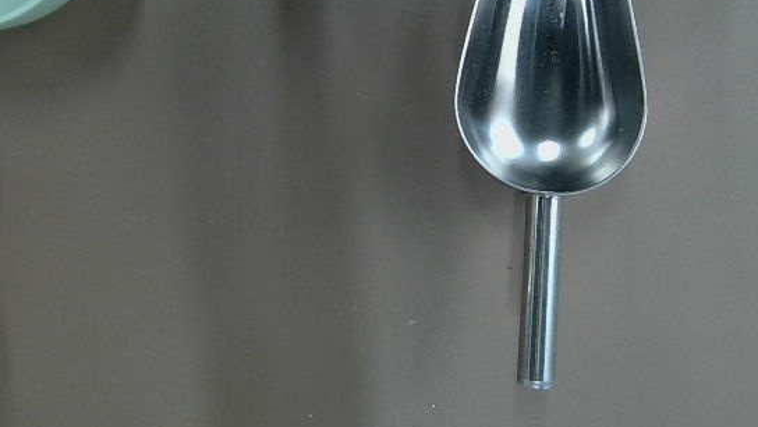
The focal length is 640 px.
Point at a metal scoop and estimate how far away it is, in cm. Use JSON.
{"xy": [551, 64], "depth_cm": 34.4}
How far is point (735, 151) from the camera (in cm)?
36.6
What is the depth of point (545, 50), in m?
0.345
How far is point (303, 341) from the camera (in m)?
0.367
